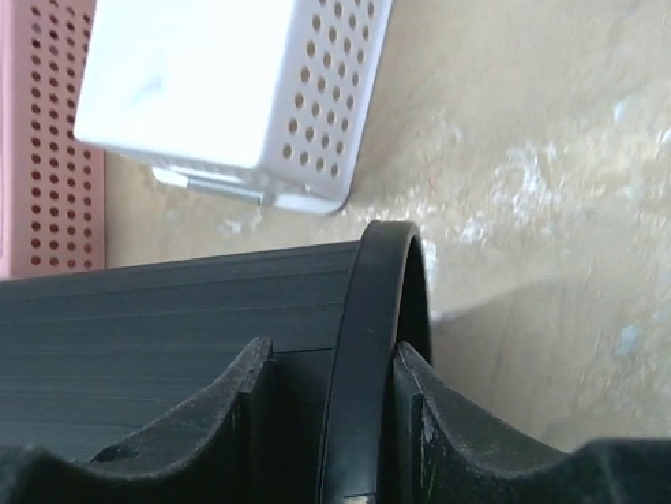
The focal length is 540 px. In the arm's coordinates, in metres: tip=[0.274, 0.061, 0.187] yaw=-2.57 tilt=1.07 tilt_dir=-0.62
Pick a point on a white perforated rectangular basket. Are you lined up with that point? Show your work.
White perforated rectangular basket: pixel (232, 68)
Where the gripper would land if lowered vertically: (332, 352)
Error right in the image ~ -0.131 m
Error up in the image ~ 0.155 m
Image right, in the arm's axes = (cos(yaw), sin(yaw)) = (cos(-2.57), sin(-2.57)) = (-0.841, -0.541)
Image up, in the arm's axes = (-sin(yaw), cos(yaw)) = (0.541, -0.841)
Move = error right * image right + error up * image up = -0.131 * (-0.841, -0.541) + 0.155 * (0.541, -0.841) = (0.194, -0.059) m
Goal = tip + move = (0.274, 0.061) + (0.194, -0.059) = (0.468, 0.002) m
Length of the move = sqrt(0.194**2 + (-0.059)**2) = 0.203 m
Lined up (within 0.02 m)? 0.203 >= 0.02, so no
